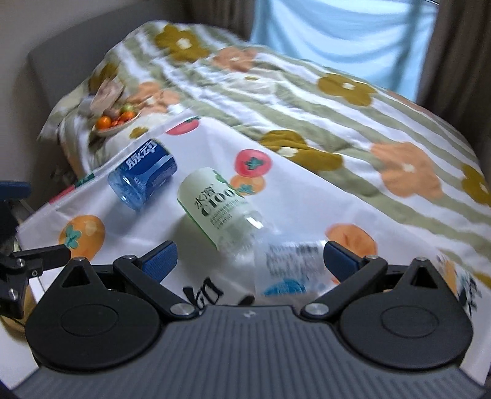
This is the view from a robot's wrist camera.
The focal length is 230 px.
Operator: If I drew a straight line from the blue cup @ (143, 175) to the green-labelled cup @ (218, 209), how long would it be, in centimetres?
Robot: 11.7 centimetres
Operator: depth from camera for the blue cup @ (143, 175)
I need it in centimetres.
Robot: 26.7 centimetres
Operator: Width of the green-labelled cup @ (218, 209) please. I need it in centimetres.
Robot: 5.4 centimetres
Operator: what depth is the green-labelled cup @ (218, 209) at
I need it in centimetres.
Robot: 22.6 centimetres
